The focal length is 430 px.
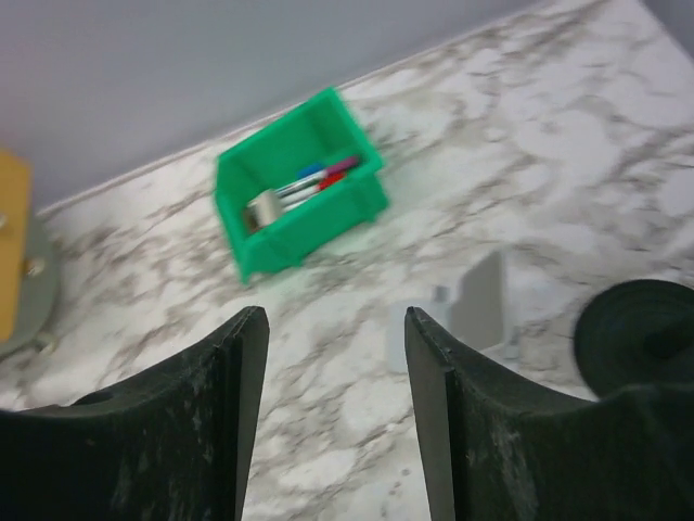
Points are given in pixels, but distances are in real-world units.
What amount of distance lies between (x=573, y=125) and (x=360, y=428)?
1.167 ft

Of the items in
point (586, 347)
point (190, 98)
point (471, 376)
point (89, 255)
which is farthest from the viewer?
point (89, 255)

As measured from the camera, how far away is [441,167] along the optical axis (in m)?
0.445

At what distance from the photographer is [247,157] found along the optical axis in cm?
44.6

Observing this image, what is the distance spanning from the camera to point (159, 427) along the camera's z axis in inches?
2.64

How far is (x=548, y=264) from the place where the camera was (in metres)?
0.376

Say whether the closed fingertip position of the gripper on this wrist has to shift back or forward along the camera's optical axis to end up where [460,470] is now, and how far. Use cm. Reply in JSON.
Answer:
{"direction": "back", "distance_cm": 7.6}

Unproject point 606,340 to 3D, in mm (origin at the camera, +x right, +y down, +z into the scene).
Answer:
(199, 59, 327)

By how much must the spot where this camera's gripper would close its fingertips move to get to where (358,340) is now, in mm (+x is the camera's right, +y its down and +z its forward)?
(13, 53, 252)

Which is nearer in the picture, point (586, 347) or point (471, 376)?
point (471, 376)

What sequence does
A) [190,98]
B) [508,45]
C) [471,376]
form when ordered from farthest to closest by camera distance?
[190,98] → [508,45] → [471,376]

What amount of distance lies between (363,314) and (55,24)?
0.410 m

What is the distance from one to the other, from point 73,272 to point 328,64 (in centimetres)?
42.3

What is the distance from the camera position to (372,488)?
0.350 m

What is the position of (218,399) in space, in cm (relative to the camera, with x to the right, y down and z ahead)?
(-3.0, 3.0, 9.5)

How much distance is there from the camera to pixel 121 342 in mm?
484

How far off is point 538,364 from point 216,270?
1.126ft

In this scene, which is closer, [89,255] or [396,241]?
[396,241]

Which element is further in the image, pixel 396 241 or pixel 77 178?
pixel 77 178

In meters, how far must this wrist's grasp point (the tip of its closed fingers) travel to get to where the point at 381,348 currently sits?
0.252

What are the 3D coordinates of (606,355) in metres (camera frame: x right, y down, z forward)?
(0.197, 0.070, 0.323)

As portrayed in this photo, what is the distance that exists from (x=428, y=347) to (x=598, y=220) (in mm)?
345

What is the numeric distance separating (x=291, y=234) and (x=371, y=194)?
85 millimetres

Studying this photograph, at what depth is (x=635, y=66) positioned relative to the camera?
1.386 ft

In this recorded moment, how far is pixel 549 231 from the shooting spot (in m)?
0.386

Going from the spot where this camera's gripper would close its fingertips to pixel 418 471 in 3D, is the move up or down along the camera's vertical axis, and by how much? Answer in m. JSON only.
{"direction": "down", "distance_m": 0.150}

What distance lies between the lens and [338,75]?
52.9cm
